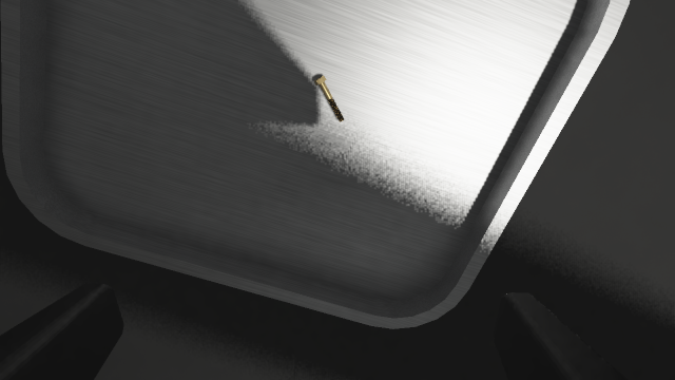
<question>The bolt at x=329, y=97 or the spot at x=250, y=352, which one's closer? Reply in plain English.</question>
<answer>the bolt at x=329, y=97</answer>
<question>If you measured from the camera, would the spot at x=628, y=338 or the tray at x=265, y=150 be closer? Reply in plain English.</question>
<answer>The tray at x=265, y=150 sits closer.</answer>
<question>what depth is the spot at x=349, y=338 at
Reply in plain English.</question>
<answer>That's 239 millimeters.</answer>
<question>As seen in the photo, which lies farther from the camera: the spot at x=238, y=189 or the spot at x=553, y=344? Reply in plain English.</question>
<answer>The spot at x=238, y=189 lies farther out.</answer>
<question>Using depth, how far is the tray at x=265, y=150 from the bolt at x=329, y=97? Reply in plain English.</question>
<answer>Close to 42 millimeters.</answer>
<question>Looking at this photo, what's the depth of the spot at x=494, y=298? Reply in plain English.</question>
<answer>I'd say 225 millimeters.</answer>
